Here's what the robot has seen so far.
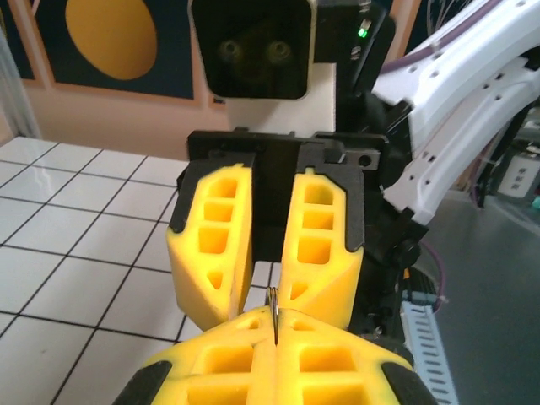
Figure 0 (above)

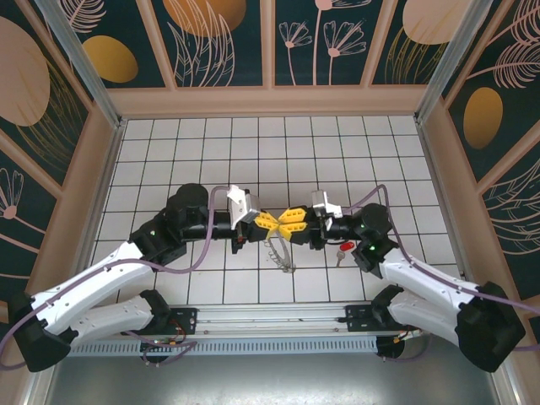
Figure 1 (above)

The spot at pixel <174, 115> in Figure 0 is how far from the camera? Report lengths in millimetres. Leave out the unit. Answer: 724
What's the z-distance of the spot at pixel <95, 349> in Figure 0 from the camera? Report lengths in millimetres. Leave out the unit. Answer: 383
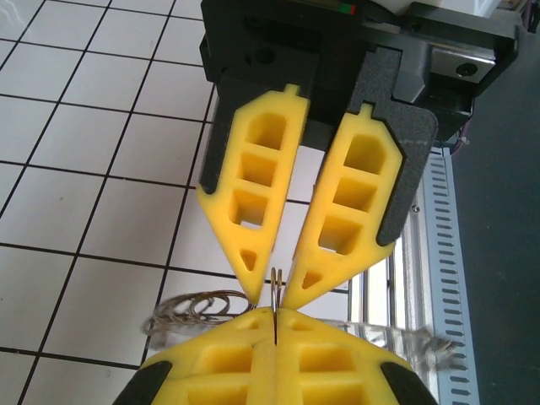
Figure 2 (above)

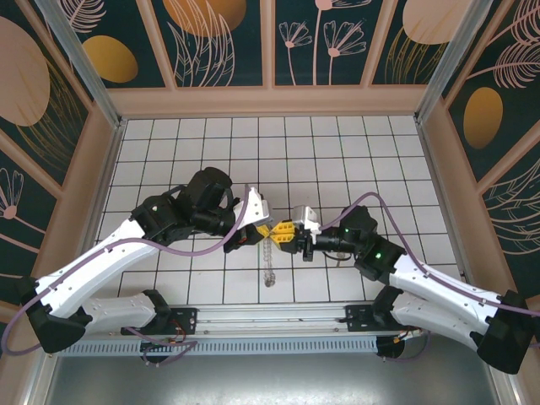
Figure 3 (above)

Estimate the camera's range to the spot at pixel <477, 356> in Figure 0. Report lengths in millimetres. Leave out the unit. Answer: 418
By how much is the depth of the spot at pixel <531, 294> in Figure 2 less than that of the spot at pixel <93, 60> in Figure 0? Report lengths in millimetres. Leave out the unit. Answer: 306
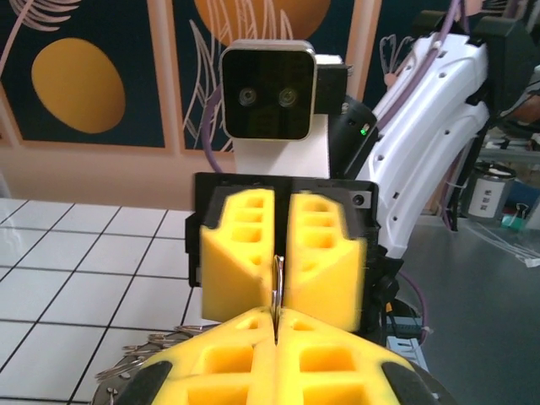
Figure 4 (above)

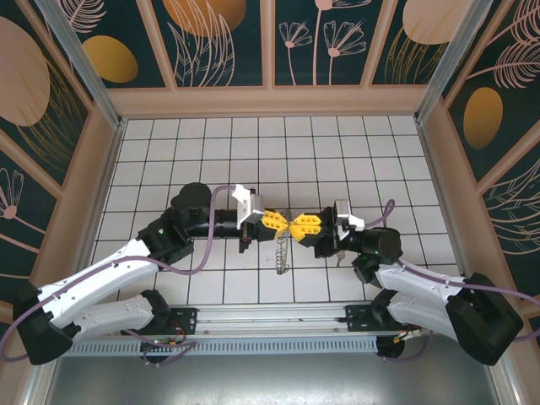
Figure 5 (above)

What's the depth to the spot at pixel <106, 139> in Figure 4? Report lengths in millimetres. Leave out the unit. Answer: 701
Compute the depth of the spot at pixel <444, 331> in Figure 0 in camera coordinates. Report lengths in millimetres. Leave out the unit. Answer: 442
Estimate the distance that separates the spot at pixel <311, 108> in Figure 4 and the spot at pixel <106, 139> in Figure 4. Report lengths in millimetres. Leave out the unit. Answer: 661
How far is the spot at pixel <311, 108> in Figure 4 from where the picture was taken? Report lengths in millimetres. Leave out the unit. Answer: 156
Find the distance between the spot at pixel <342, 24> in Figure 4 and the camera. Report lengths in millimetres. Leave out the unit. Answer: 569
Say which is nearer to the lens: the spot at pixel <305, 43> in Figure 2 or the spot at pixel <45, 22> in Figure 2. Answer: spot at pixel <305, 43> in Figure 2
